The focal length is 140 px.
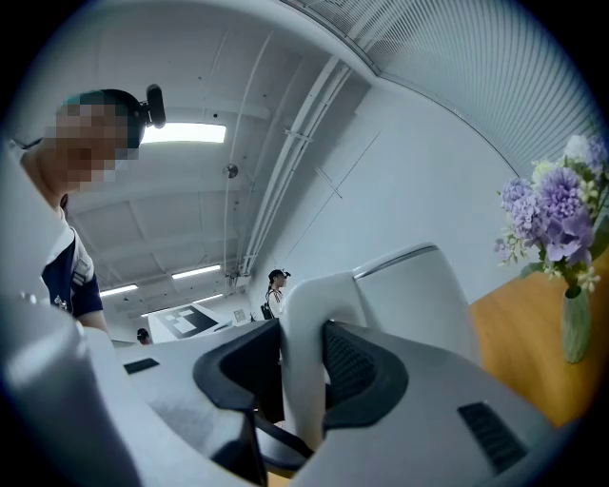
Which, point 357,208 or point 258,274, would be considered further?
point 258,274

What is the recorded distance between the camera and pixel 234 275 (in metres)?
4.06

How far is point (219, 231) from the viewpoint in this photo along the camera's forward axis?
9.985 ft

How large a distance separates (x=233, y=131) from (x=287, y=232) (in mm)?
1879

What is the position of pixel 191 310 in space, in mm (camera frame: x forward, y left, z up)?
(144, 142, -83)

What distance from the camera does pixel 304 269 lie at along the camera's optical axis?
2.43 metres

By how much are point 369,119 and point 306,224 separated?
5.291 ft

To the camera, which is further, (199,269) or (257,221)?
(199,269)

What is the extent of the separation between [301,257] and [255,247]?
3.716 ft

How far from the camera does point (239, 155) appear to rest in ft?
6.58

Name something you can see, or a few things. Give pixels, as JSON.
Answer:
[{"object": "handle", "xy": [303, 366]}]

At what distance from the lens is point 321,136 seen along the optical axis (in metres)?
1.67

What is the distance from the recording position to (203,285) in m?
4.22

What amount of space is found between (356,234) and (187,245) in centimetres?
352.7

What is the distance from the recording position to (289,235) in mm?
2600

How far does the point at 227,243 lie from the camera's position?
3.35m

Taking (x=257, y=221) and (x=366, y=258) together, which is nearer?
(x=366, y=258)

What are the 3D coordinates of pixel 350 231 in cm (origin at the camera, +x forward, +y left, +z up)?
(165.0, -55.2, 15.9)
